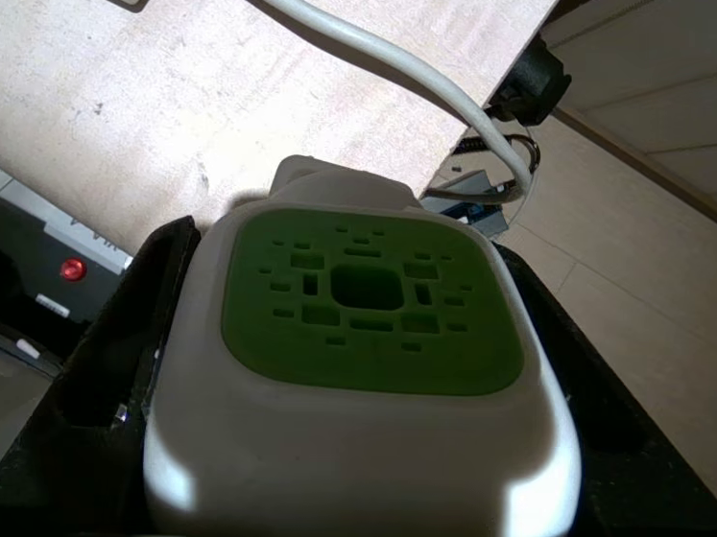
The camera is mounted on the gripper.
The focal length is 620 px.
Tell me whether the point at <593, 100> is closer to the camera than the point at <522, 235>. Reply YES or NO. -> YES
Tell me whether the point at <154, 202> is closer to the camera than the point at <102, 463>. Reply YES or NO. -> NO
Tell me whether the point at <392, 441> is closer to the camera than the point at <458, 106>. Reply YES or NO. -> YES
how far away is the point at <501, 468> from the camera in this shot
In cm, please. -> About 6.9 cm
